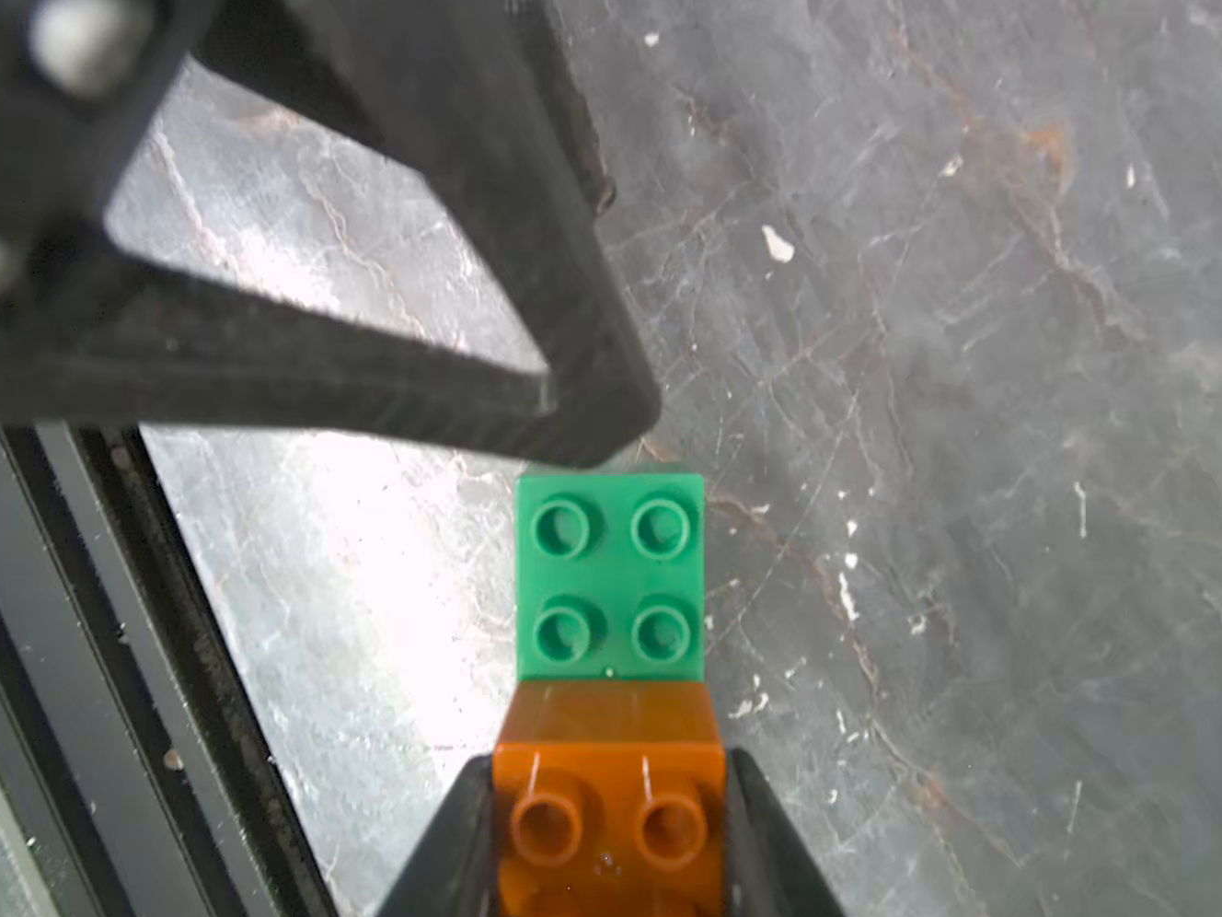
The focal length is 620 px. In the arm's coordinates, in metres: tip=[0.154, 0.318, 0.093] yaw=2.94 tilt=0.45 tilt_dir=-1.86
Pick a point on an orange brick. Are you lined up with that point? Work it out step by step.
Orange brick: pixel (614, 837)
Where the gripper would land: (608, 785)
Offset right in the picture ≈ 0.000 m
Offset up in the picture ≈ 0.001 m
Picture right, in the arm's axes = (cos(yaw), sin(yaw)) = (cos(2.94), sin(2.94)) = (-0.980, 0.200)
Picture up, in the arm's axes = (-sin(yaw), cos(yaw)) = (-0.200, -0.980)
Move = offset right × picture right + offset up × picture up = 0.000 × (-0.980, 0.200) + 0.001 × (-0.200, -0.980) = (0.000, -0.001) m
Goal = tip + move = (0.154, 0.318) + (0.000, -0.001) = (0.154, 0.317) m
Length of the move = √(0.000² + (-0.001)²) = 0.001 m
Lined up (within 0.02 m)? 0.001 < 0.02, so yes
